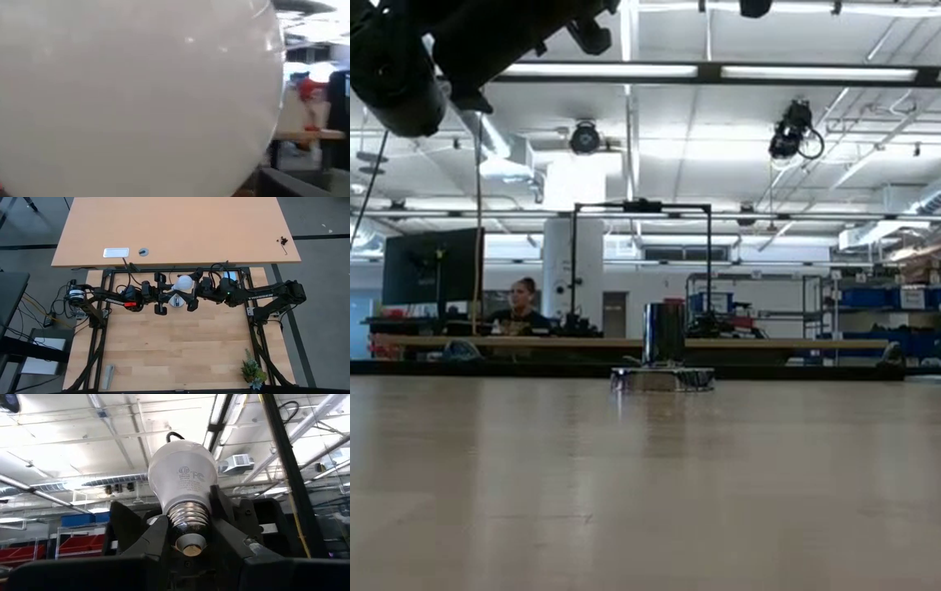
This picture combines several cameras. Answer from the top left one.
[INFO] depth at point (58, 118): 60 millimeters
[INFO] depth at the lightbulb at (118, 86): 61 millimeters
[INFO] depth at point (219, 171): 69 millimeters
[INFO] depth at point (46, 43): 60 millimeters
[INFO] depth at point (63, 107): 60 millimeters
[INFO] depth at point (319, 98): 2557 millimeters
